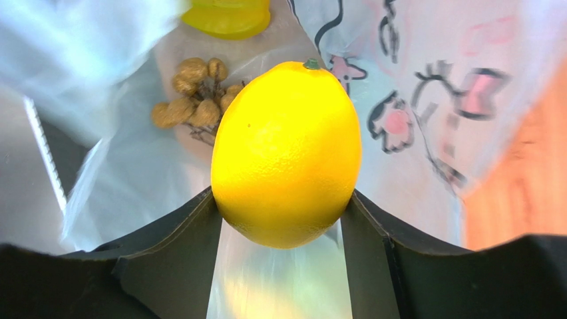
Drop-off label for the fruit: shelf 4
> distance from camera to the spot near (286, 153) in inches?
~4.2 inches
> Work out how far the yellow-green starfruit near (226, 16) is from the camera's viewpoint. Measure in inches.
~10.4 inches
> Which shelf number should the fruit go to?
Shelf 4
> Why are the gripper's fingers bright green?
They aren't; they're black
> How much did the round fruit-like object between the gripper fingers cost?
Can't tell from the photo
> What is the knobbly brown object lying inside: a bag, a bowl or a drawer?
Bag
